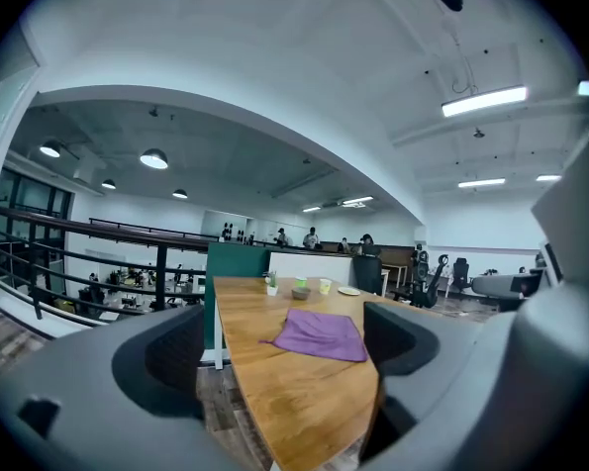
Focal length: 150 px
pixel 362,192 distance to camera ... 5.3m.
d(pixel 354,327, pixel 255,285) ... 0.6m.
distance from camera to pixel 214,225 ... 5.4m.
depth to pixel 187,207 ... 4.8m.
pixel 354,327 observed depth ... 0.5m.
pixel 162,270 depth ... 0.8m.
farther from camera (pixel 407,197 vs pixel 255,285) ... Pixel 407,197.
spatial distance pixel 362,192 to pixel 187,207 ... 6.6m.
